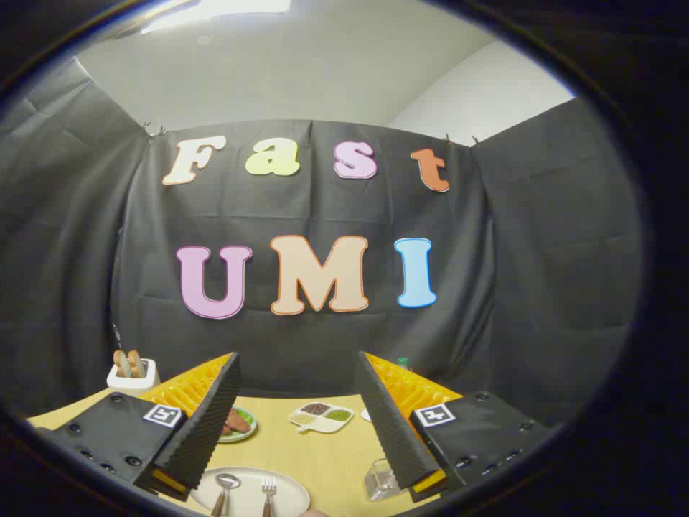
**Give the pixel coordinates of the white toast holder.**
[133, 373]

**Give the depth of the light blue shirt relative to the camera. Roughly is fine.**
no light blue shirt in this image

**Range to the divided snack dish? Roughly is fine.**
51 cm

